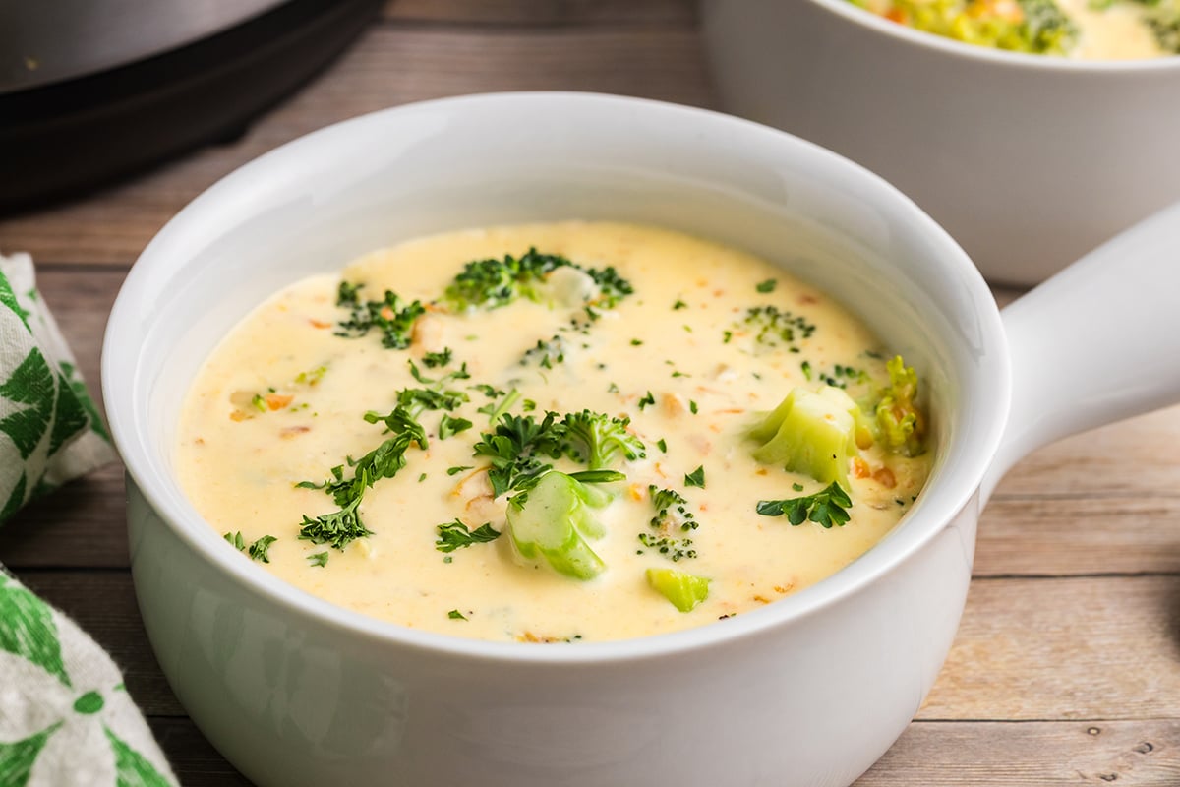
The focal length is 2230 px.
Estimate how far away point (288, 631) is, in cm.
29.5
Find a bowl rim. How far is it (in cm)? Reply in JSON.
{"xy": [512, 650], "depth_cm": 28.5}
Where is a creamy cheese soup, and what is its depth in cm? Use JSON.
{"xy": [577, 487], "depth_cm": 32.4}
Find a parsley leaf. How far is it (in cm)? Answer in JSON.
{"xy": [810, 508], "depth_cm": 33.3}
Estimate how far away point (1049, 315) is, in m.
0.353
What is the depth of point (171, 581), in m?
0.310
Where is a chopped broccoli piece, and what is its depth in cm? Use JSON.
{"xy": [809, 434], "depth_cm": 33.7}
